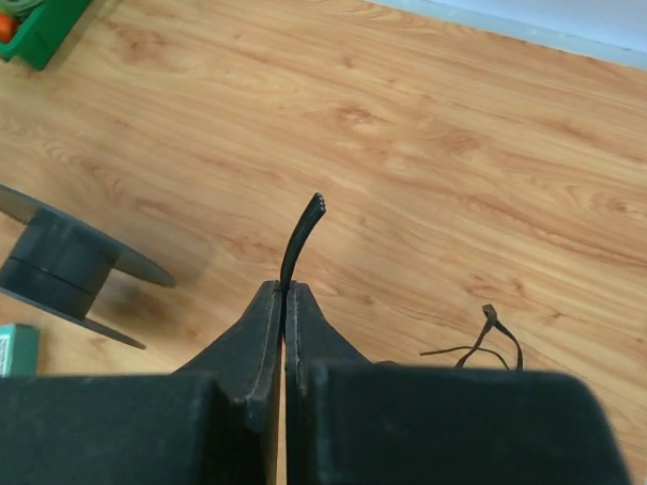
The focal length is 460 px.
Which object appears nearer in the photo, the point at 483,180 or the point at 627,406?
the point at 627,406

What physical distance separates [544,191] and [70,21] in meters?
0.64

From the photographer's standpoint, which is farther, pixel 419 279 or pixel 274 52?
pixel 274 52

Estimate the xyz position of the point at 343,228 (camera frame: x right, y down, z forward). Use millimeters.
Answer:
(20, -15, 485)

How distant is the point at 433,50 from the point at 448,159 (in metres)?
0.14

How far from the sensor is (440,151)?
1.629 feet

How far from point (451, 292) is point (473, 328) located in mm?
38

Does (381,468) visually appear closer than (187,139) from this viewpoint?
Yes

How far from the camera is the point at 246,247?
1.611 ft

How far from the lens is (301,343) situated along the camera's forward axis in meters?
0.09

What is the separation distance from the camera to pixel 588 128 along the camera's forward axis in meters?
0.48

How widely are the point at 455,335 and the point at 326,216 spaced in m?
0.17

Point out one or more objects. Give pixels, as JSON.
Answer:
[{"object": "black cable", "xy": [302, 236]}]

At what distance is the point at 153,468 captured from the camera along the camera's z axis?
0.03 metres

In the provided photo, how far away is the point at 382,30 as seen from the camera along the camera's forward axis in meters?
0.55

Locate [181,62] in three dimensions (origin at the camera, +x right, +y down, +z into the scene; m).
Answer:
(-0.182, -0.231, 0.570)

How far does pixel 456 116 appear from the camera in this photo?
506 mm

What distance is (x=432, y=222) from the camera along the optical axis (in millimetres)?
476
